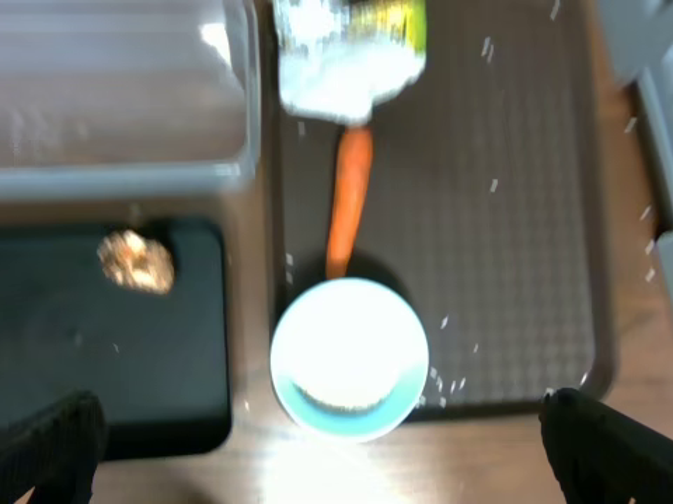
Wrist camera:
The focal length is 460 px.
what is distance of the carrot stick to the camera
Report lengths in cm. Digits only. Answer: 37.9
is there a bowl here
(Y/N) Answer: Y
